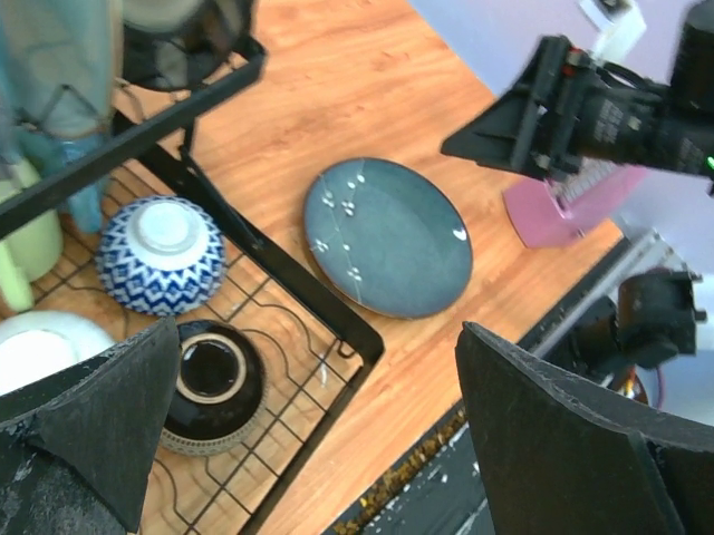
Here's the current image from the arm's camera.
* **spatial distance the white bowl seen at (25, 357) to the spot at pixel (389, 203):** 420 millimetres
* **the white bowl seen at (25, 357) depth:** 297 millimetres
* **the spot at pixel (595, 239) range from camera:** 746 millimetres
